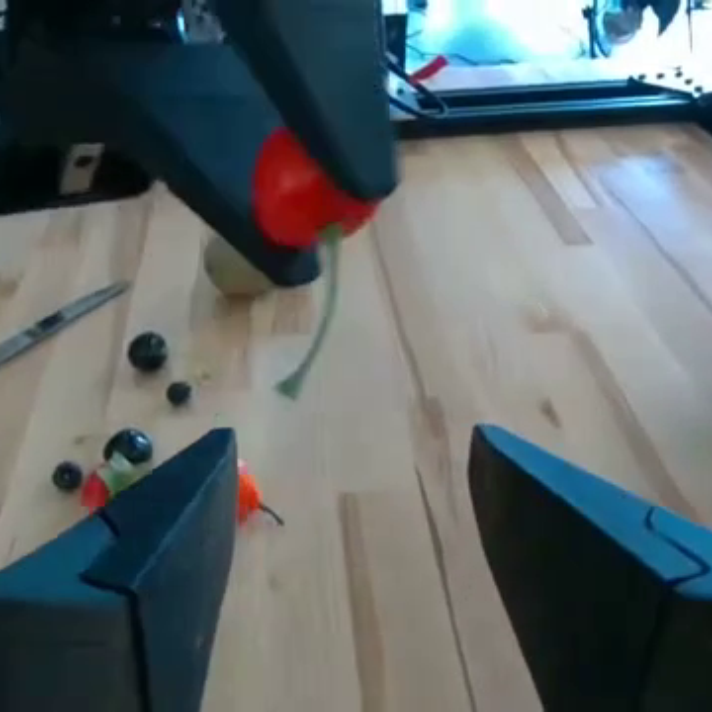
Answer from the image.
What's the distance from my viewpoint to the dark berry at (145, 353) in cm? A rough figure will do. 40 cm.
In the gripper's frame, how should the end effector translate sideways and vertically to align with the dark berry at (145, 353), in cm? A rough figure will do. 11 cm left, 9 cm down.
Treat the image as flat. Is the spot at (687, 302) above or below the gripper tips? Above.
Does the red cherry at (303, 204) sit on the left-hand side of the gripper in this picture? Yes.
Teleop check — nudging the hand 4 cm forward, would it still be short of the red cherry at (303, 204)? No.
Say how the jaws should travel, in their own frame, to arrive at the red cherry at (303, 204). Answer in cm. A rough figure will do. 1 cm left, 4 cm up, 2 cm forward.
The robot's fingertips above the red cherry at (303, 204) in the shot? No.
